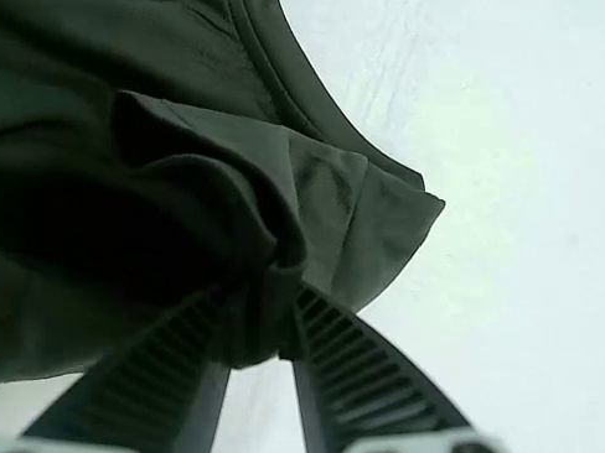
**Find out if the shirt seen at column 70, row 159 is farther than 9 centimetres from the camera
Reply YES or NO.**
YES

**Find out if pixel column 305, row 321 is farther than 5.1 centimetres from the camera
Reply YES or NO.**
YES

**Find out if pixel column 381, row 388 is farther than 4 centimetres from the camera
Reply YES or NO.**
YES

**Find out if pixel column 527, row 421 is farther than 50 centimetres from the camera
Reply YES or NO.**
NO

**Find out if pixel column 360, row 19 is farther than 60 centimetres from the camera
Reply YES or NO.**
NO

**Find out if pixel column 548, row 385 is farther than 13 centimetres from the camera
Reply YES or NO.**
YES

